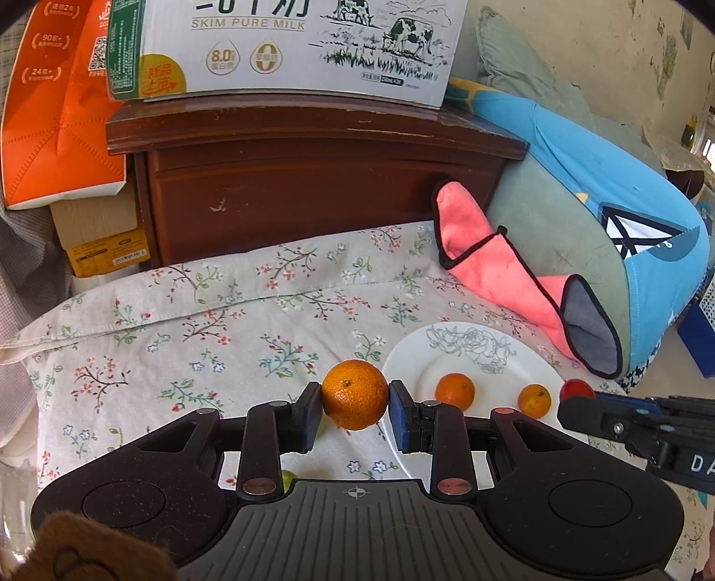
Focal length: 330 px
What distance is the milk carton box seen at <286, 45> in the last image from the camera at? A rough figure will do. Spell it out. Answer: twenty-four centimetres
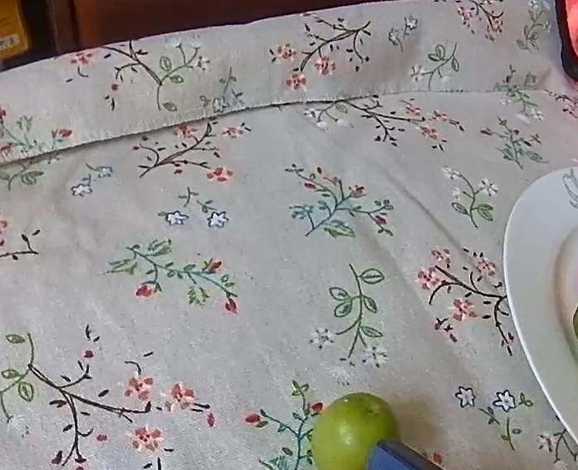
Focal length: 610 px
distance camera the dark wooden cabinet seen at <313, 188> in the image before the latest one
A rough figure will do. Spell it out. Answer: thirty-two centimetres
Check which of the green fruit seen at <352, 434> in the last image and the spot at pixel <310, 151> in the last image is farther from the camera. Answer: the spot at pixel <310, 151> in the last image
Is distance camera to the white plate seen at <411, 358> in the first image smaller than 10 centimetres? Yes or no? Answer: no
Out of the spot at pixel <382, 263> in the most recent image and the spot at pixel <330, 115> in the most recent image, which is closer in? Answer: the spot at pixel <382, 263> in the most recent image
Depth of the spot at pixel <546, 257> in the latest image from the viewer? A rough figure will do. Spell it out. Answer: twenty-eight centimetres
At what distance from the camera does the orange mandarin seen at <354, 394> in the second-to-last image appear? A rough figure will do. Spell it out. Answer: thirteen centimetres
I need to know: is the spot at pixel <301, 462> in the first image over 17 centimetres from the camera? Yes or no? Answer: yes
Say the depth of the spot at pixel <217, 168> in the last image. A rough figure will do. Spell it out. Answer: thirty centimetres
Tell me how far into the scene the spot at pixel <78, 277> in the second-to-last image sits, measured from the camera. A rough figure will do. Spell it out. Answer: thirty-six centimetres
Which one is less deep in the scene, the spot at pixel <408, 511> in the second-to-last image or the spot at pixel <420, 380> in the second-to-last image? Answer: the spot at pixel <408, 511> in the second-to-last image
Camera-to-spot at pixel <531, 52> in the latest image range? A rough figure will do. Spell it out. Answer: forty centimetres
